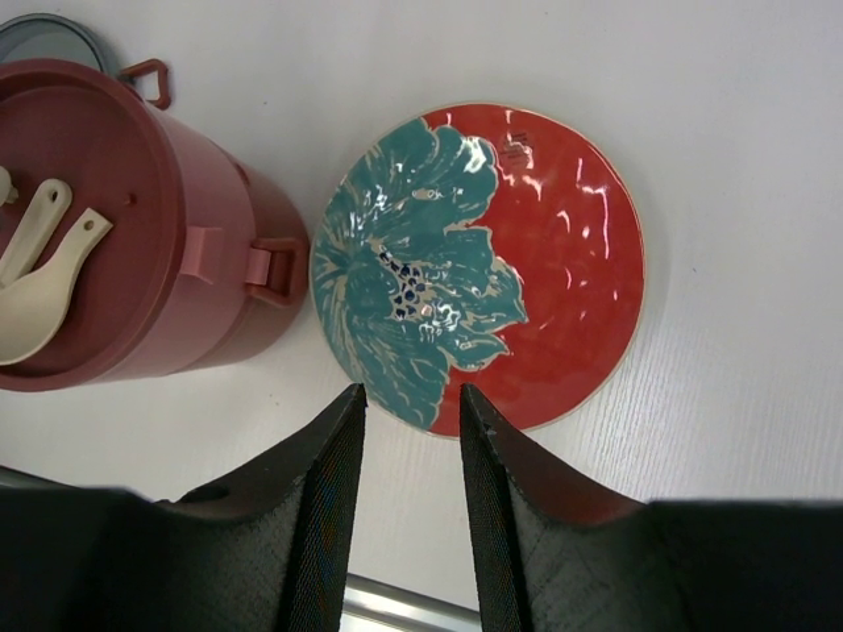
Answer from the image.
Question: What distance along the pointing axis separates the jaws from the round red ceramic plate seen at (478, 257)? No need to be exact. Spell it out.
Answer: Seventeen centimetres

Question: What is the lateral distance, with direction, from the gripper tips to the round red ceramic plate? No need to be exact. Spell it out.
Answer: Right by four centimetres

